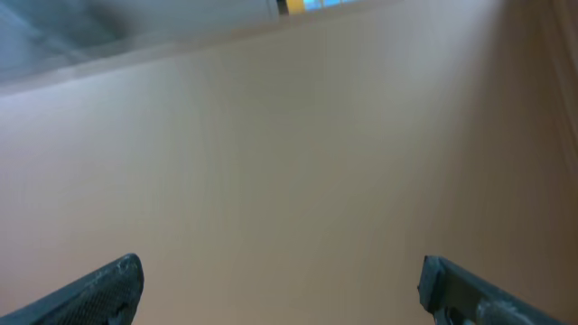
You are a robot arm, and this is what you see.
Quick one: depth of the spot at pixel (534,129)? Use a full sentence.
The depth of the spot at pixel (534,129) is 23.7 in.
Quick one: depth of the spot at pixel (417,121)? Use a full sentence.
The depth of the spot at pixel (417,121) is 25.1 in.
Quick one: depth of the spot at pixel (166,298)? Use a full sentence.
The depth of the spot at pixel (166,298) is 25.8 in.
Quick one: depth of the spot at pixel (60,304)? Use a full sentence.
The depth of the spot at pixel (60,304) is 2.4 in.
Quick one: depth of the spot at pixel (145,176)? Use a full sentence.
The depth of the spot at pixel (145,176) is 27.5 in.
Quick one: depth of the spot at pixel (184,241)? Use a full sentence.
The depth of the spot at pixel (184,241) is 26.3 in.
